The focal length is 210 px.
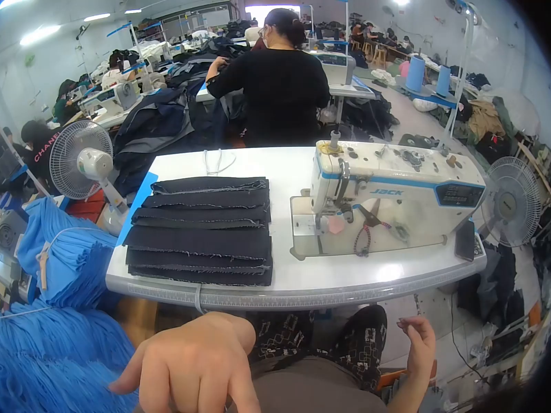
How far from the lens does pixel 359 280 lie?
43.6 cm

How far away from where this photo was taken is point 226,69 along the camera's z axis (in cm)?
79.0

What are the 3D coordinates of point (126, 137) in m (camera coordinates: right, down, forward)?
(-0.734, -0.350, 0.830)

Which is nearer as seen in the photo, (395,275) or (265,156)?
(395,275)

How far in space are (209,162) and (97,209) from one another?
0.834 m

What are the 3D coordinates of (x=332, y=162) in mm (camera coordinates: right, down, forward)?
(99, -77, 356)

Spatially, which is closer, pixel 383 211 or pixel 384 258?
pixel 384 258

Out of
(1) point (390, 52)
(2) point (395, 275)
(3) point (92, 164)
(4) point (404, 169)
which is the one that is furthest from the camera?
(1) point (390, 52)

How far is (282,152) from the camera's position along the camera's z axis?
720mm

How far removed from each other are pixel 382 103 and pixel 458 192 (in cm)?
214.1

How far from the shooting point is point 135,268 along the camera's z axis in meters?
0.402

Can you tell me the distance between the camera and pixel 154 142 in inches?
35.75

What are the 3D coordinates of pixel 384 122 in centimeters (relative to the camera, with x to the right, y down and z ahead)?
(120.0, -89.9, 195.0)

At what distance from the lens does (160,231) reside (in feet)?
1.418

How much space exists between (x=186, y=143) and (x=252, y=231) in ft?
2.694

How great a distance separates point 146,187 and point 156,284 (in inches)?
13.84

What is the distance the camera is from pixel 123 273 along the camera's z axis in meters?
0.408

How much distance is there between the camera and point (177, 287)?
1.382 ft

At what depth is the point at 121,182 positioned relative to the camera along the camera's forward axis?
84.0 cm

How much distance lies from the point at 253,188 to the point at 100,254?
0.492m

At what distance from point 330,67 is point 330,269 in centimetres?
125.3

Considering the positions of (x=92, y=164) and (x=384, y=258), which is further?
(x=92, y=164)

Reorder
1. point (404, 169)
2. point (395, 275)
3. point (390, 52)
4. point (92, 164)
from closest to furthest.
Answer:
point (404, 169) → point (395, 275) → point (92, 164) → point (390, 52)
